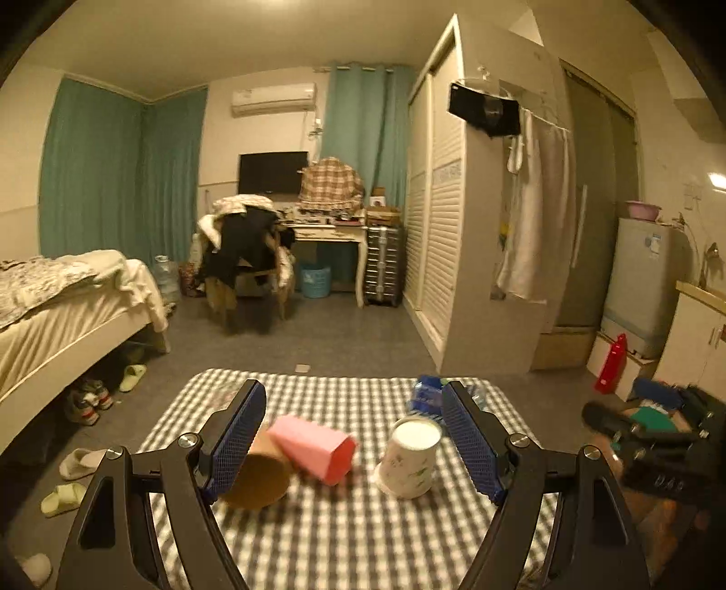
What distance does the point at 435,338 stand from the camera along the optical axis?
5.452 feet

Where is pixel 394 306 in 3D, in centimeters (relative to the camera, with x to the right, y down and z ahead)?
(38.7, -3.8, 254.4)

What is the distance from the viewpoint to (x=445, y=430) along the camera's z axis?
0.38 m

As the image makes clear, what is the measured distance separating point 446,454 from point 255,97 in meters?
3.21

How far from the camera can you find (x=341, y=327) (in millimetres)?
2055

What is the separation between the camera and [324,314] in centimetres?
228.2

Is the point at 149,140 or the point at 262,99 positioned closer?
the point at 262,99

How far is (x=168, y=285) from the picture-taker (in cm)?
228.6

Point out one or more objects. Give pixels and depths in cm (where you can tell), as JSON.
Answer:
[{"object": "white floral cup", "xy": [409, 459], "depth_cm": 25.5}, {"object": "wardrobe", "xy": [477, 227], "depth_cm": 118.1}, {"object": "bed", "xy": [68, 309]}, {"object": "brown paper cup", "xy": [259, 477], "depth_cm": 26.0}, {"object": "pink cup", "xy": [313, 447], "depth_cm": 27.6}, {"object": "checked table", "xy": [345, 536], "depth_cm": 21.6}]

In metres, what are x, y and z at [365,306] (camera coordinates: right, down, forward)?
(0.118, -0.041, 2.514)

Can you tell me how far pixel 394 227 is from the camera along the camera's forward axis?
2316 mm

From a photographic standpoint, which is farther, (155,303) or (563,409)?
(155,303)

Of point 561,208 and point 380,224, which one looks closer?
point 561,208

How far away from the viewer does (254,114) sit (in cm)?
232.3

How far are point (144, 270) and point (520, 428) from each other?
5.653 ft

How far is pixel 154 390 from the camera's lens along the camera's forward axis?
111.9 cm

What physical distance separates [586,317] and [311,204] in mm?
2433

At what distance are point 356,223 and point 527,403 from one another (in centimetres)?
185.0
